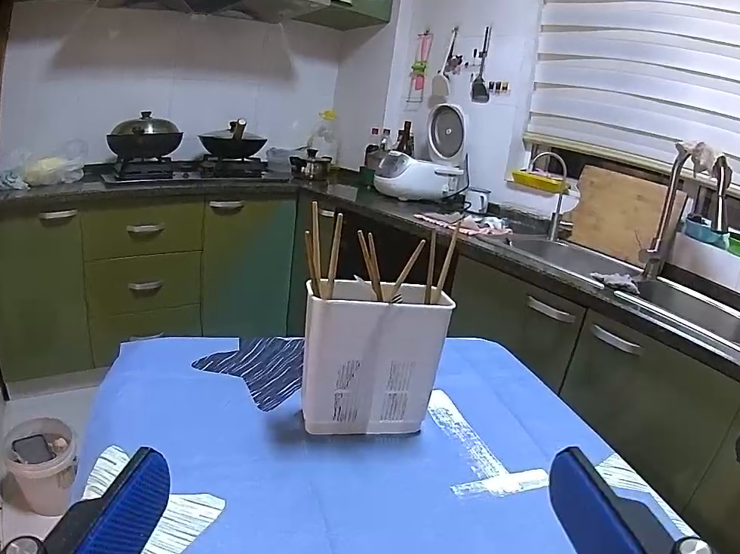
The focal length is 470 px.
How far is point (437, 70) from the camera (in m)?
1.86
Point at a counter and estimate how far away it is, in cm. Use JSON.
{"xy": [501, 251], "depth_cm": 112.1}
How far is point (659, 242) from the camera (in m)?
1.11
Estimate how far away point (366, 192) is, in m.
1.81
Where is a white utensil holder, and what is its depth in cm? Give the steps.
Location: (377, 359)
Edge pixels: (304, 356), (438, 362)
Span in pixels = sqrt((438 - 304)^2 + (362 - 356)^2) = 134 px
Physical span ≈ 13.9 cm
Depth = focal length * physical span / span in pixels = 470 * 13.9 / 134 = 48.8 cm
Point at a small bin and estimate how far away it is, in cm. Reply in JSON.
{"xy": [38, 460], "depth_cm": 103.7}
